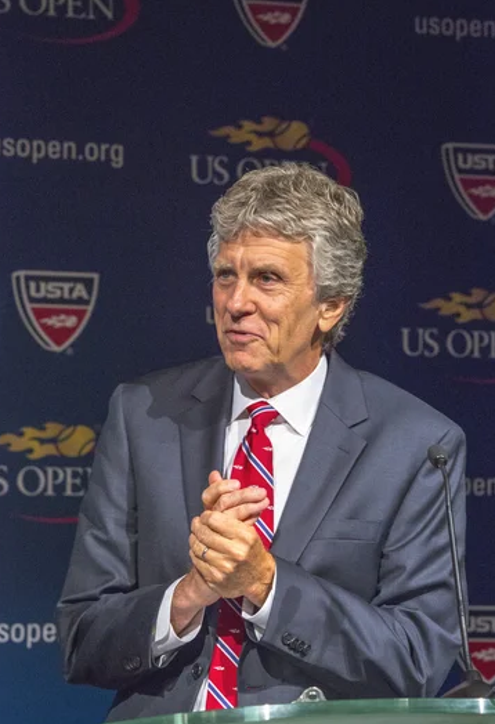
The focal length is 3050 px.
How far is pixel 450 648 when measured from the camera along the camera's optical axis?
562cm

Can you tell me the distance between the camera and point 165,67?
26.7 ft

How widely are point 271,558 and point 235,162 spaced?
3146 mm

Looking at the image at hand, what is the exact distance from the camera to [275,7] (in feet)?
27.2

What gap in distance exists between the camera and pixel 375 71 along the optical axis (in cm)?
840

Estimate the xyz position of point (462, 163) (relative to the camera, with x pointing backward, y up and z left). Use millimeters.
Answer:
(-8450, 549, -595)

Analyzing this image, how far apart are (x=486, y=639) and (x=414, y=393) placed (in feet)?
2.27

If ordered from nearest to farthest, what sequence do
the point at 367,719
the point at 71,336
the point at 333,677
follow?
1. the point at 367,719
2. the point at 333,677
3. the point at 71,336

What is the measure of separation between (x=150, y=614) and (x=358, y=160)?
3186mm

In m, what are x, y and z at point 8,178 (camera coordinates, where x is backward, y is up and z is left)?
(-7.87, 0.47, 0.61)

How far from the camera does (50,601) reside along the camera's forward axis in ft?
25.5

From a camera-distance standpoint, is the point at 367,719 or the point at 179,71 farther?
the point at 179,71

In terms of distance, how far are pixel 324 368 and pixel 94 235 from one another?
1.98 metres

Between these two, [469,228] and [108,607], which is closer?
[108,607]

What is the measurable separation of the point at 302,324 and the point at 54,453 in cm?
215

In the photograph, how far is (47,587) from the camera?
7777 millimetres

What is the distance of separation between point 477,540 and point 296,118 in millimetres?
1248

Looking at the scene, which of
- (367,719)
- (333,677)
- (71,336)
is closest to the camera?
(367,719)

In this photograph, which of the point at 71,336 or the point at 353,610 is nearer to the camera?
the point at 353,610

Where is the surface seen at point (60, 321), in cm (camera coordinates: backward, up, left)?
(-788, 11, 48)

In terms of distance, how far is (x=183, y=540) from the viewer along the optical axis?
5.62 meters

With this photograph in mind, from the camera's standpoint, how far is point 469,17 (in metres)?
8.52

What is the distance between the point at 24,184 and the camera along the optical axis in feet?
25.9
